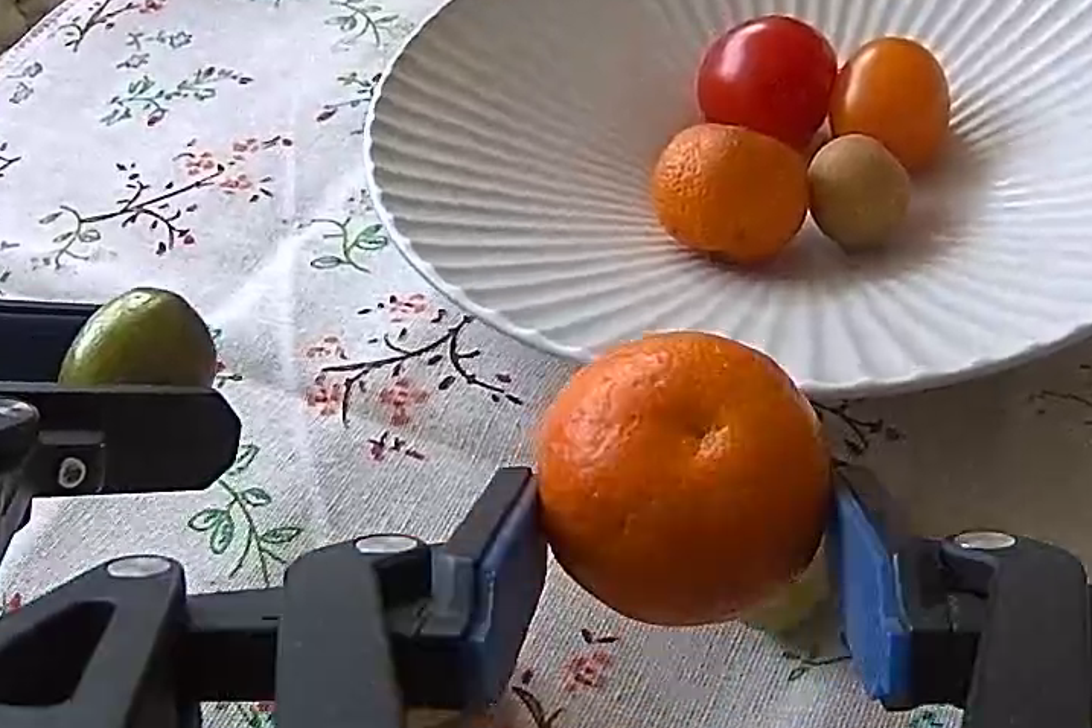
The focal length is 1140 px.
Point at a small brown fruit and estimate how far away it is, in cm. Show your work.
Pixel: (856, 180)
Edges: (859, 136), (859, 250)
Size in pixels = 250 − 136 = 114 px
Real size ≈ 2.7 cm
Depth = focal length × real size ÷ size in pixels = 1140 × 2.7 ÷ 114 = 27.0 cm
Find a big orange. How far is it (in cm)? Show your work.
Pixel: (678, 456)
Edges: (669, 334), (698, 625)
Size in pixels = √((698 − 669)² + (625 − 334)²) = 292 px
Real size ≈ 3.5 cm
Depth = focal length × real size ÷ size in pixels = 1140 × 3.5 ÷ 292 = 13.7 cm
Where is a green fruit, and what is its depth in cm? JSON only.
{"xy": [145, 338], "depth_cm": 18.0}
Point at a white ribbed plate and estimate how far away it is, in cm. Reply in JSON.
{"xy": [526, 111], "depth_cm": 29.5}
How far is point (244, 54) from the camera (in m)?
0.378
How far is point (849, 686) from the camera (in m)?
0.188
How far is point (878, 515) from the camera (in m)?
0.114
